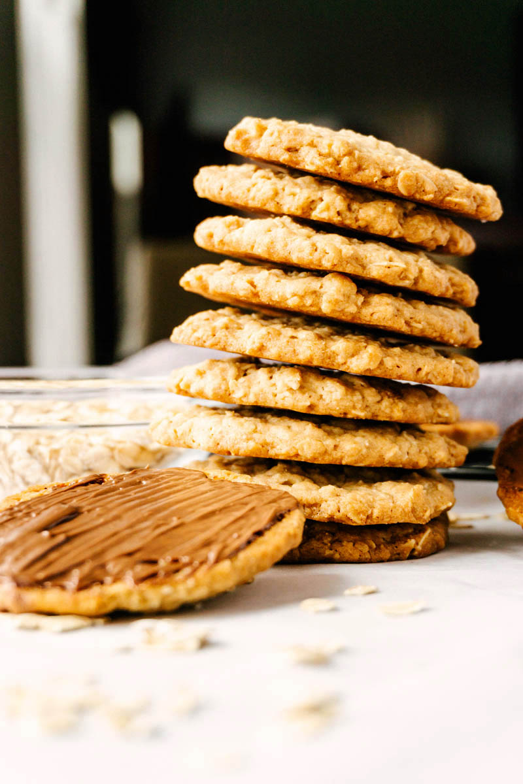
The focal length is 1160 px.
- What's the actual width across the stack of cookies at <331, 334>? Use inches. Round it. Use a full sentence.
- The real-world width of the stack of cookies at <331, 334> is close to 3 in.
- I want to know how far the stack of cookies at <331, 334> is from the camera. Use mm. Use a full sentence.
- Along the camera's viewing axis, the stack of cookies at <331, 334> is 276 mm out.
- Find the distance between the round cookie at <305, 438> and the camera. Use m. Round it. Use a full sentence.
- The range from the camera to the round cookie at <305, 438> is 0.27 m.
